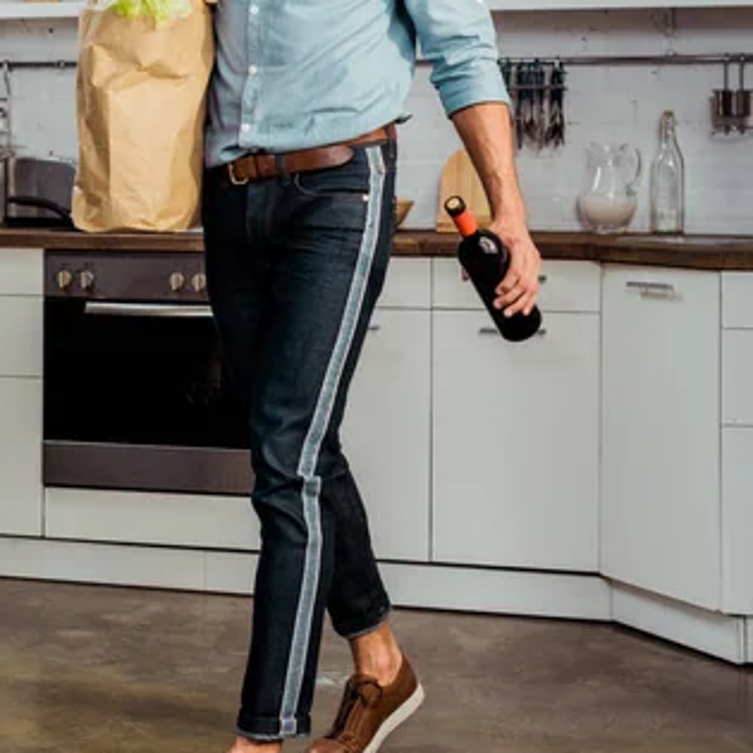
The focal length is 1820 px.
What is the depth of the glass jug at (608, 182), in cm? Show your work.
Edge pixels: (612, 143), (603, 234)
True size ≈ 22.8 cm
Size in pixels = sqrt((612 - 603)^2 + (234 - 143)^2) = 91 px
Depth = focal length * true size / size in pixels = 1820 * 22.8 / 91 = 456.0 cm
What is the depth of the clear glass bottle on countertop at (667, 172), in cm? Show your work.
Edge pixels: (667, 109), (667, 234)
True size ≈ 31.7 cm
Size in pixels = 234 - 109 = 125 px
Depth = focal length * true size / size in pixels = 1820 * 31.7 / 125 = 461.6 cm
